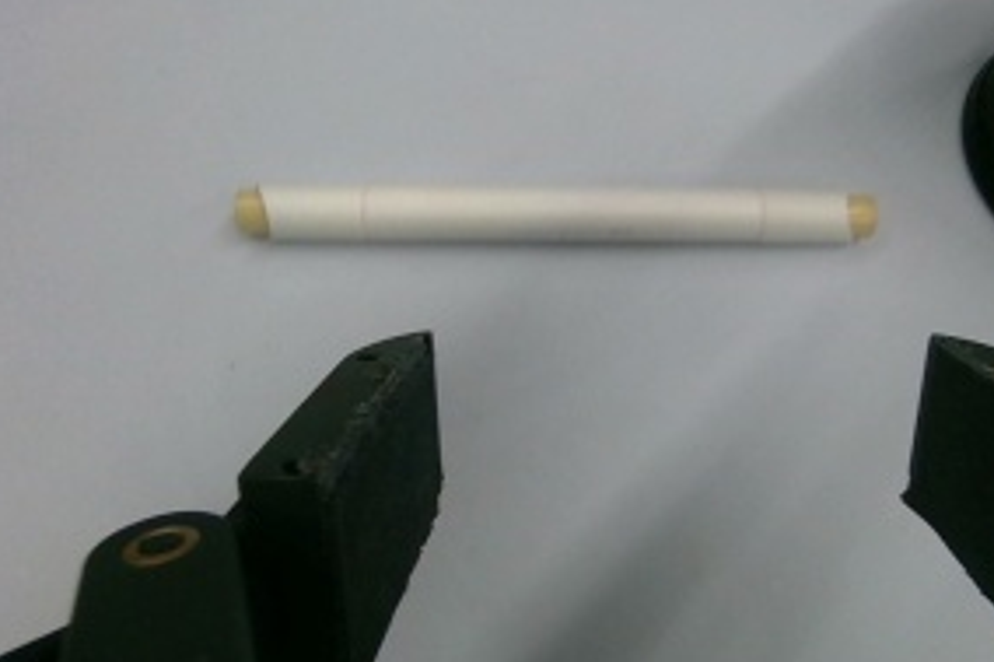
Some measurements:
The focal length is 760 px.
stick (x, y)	[554, 215]
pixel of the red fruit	Red fruit not found
